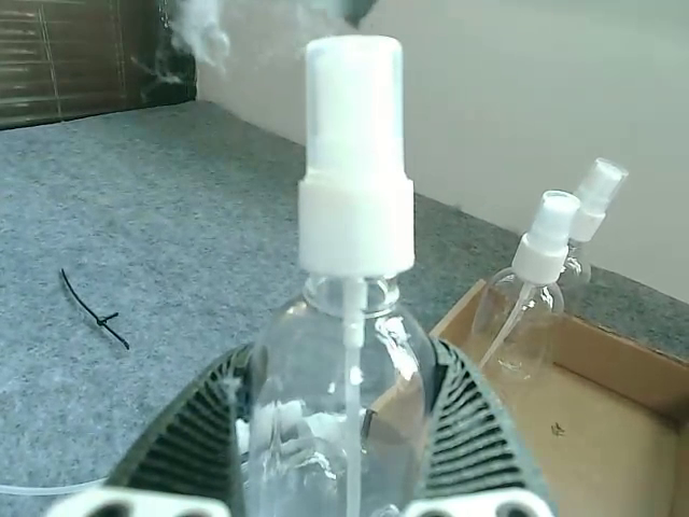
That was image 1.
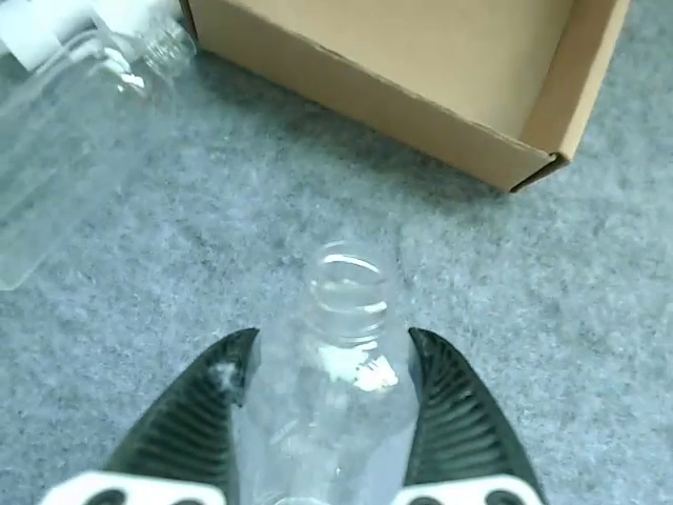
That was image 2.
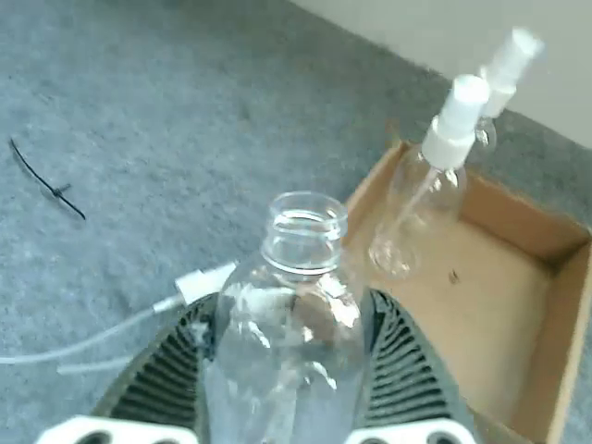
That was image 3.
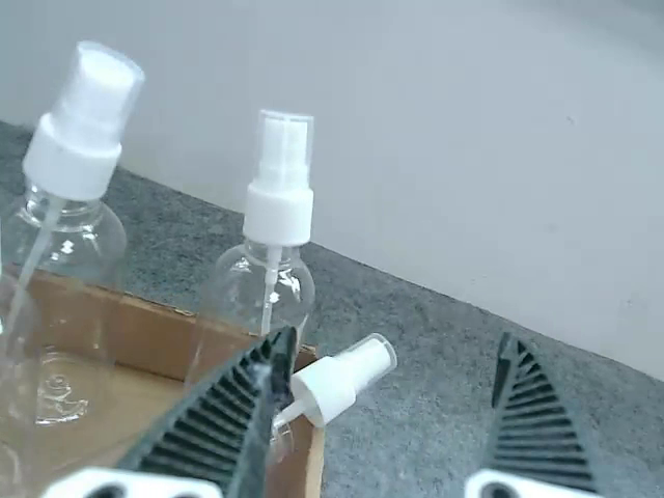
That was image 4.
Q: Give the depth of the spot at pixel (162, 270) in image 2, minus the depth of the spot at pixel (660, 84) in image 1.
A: -0.191 metres
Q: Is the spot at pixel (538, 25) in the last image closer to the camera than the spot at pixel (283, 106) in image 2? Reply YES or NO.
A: NO
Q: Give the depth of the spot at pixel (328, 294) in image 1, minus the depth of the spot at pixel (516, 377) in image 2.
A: -0.090 metres
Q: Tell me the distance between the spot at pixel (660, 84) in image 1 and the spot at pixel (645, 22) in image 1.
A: 0.048 metres
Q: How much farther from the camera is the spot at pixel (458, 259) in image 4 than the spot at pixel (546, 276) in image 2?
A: 0.162 metres
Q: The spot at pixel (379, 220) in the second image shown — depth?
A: 0.195 metres
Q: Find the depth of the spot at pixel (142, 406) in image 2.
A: 0.173 metres
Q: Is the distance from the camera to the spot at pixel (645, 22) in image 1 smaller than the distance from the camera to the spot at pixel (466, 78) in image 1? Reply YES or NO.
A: YES
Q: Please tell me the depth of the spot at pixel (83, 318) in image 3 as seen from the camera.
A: 0.253 metres
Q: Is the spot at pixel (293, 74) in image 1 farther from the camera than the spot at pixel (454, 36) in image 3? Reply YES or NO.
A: YES
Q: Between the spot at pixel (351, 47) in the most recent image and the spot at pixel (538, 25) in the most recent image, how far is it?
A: 0.111 metres
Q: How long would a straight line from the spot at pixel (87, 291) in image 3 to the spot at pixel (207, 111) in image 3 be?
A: 0.187 metres
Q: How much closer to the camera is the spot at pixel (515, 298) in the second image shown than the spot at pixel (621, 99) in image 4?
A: 0.092 metres
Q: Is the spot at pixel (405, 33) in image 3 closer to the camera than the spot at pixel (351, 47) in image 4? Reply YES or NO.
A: NO
